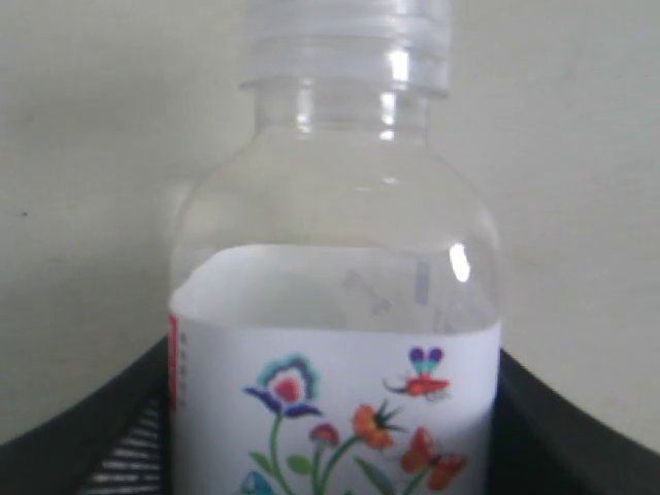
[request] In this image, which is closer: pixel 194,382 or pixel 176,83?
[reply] Pixel 194,382
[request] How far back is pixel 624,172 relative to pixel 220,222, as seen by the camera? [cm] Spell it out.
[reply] Seven centimetres
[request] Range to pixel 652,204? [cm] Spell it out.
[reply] Sixteen centimetres
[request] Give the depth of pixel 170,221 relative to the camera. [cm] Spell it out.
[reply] Sixteen centimetres
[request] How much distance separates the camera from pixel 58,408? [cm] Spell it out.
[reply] Seventeen centimetres
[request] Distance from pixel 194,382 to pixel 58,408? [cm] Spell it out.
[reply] Twelve centimetres
